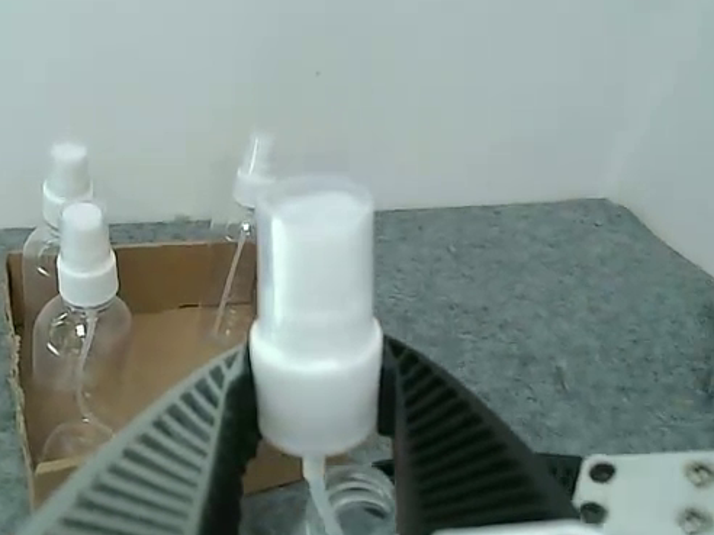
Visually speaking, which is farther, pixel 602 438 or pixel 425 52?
pixel 425 52

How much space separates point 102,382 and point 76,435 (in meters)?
0.044

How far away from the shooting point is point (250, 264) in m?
0.430

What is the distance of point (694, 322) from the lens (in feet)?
1.873

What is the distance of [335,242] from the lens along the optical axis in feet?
0.347

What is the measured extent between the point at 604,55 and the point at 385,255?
1.105ft

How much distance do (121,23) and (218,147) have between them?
0.120 meters

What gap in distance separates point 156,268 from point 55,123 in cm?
13.7

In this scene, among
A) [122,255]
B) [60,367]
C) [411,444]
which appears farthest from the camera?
[122,255]

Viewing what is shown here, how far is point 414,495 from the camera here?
88 millimetres

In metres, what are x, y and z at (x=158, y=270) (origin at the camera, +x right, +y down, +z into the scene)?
(-0.125, 0.002, 0.412)

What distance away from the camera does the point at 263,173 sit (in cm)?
37.1

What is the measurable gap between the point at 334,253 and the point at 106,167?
0.428m

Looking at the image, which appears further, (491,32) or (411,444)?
(491,32)

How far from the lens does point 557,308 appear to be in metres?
0.530

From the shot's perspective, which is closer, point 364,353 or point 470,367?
point 364,353

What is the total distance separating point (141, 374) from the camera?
377 mm

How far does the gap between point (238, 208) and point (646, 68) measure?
0.531 m

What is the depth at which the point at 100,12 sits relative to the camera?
423 mm

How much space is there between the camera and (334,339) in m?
0.114

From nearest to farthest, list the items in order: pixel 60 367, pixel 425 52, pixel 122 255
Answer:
pixel 60 367
pixel 122 255
pixel 425 52

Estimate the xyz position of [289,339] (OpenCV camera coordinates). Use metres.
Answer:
(-0.012, 0.013, 0.114)

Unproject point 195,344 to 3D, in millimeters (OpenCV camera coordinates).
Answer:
(-101, 48, 407)
